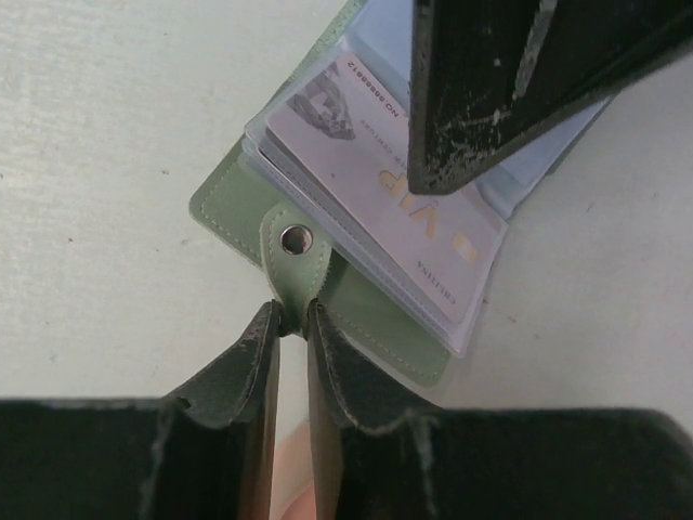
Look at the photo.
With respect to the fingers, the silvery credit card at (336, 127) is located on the right.
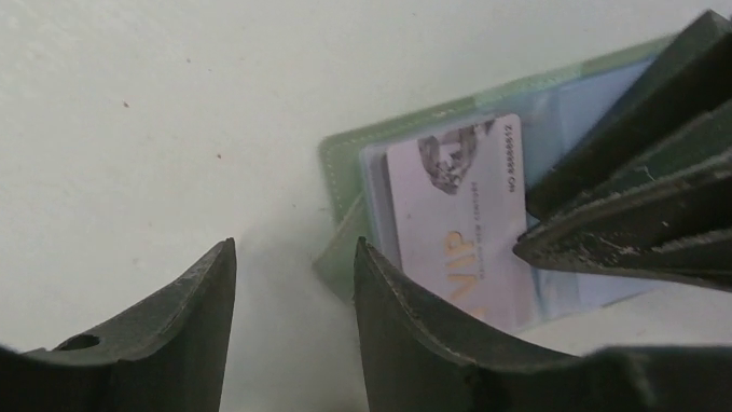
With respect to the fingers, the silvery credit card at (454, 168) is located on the right.
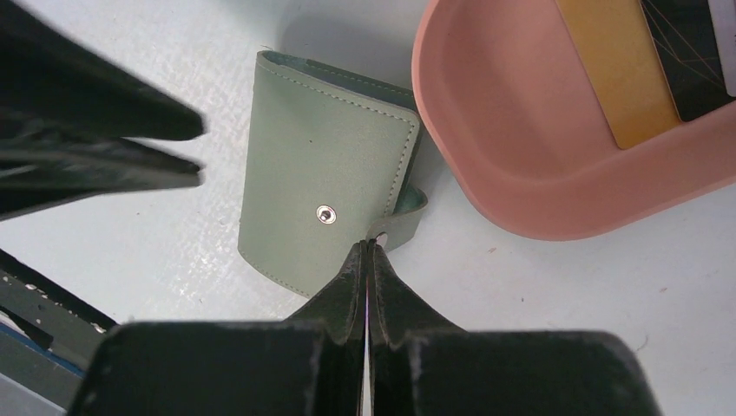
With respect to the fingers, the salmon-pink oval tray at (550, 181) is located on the right.
